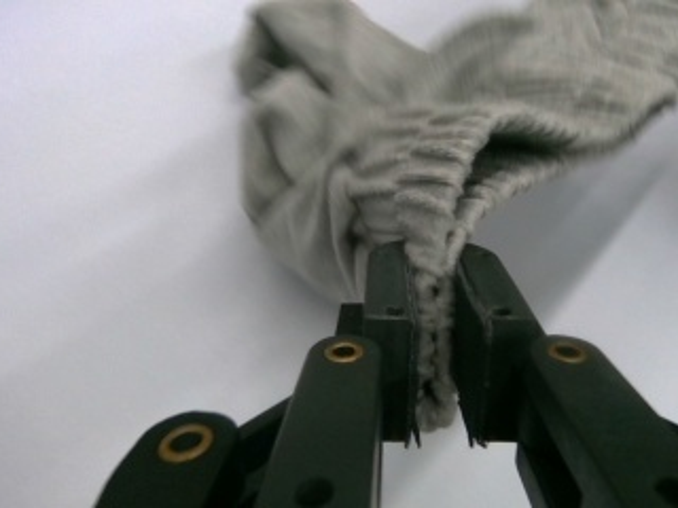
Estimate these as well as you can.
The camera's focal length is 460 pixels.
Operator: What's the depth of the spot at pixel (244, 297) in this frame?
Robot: about 229 mm
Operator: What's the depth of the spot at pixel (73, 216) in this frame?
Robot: about 238 mm
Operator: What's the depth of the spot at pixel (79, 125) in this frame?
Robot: about 269 mm
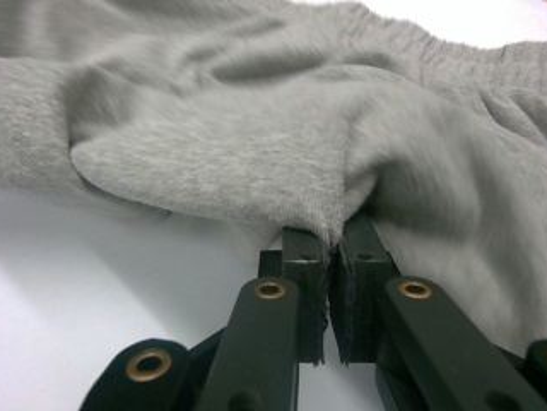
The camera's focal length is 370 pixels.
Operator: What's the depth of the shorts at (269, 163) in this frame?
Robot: about 120 mm
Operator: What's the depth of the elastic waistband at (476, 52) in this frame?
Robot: about 242 mm
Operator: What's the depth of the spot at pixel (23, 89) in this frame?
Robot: about 167 mm
